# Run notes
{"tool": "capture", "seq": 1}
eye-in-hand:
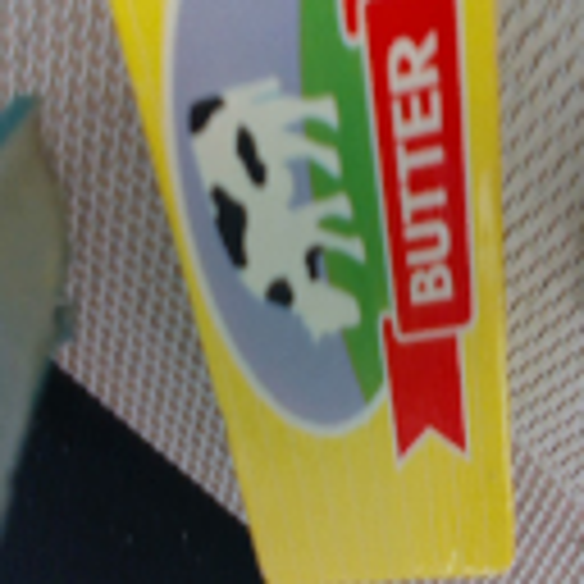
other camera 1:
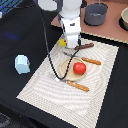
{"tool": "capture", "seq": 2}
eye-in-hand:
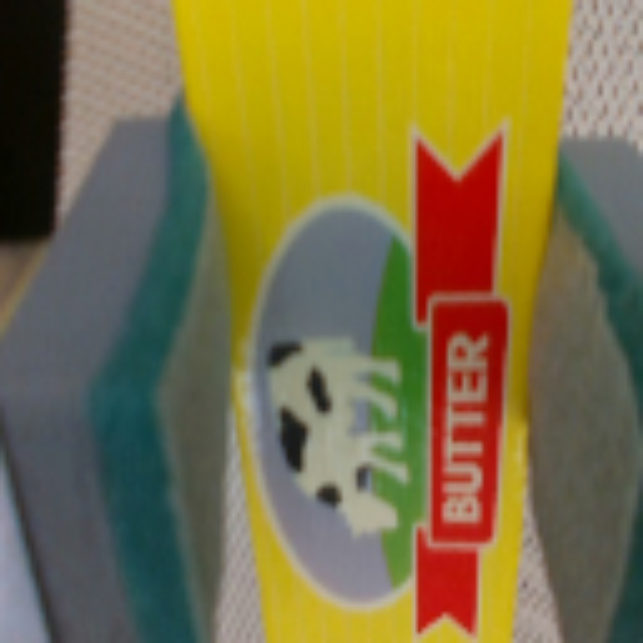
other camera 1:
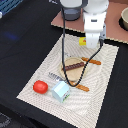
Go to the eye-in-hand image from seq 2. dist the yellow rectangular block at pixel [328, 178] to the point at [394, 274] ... 0.5 inches.
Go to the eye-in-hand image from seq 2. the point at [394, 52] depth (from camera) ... 2.8 inches.
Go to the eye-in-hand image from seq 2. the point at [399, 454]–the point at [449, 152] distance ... 1.3 inches.
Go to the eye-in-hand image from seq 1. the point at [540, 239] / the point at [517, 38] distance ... 0.9 inches.
